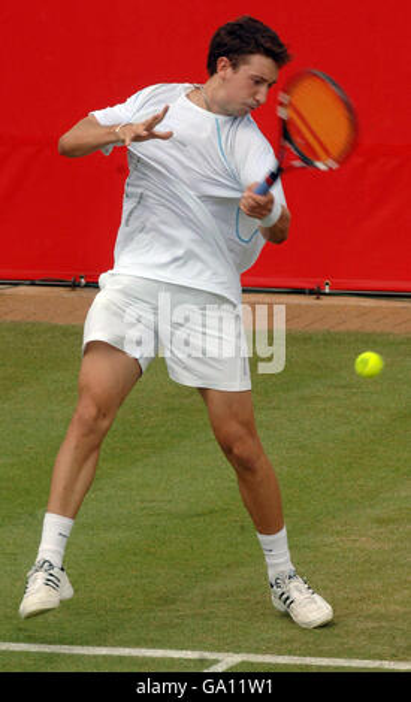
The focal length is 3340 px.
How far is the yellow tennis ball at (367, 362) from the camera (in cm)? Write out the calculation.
Edge pixels: (354, 364), (384, 364)
Actual size ≈ 16.8 cm
Size in pixels = 384 - 354 = 30 px
Depth = focal length × actual size / size in pixels = 3340 × 16.8 / 30 = 1870.4 cm
